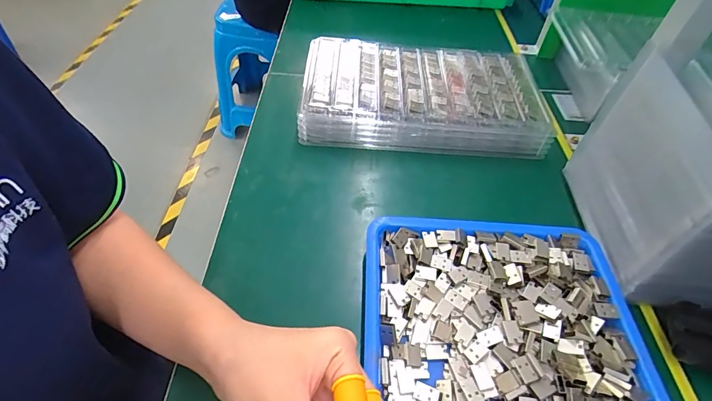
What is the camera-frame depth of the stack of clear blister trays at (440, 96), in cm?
50.5
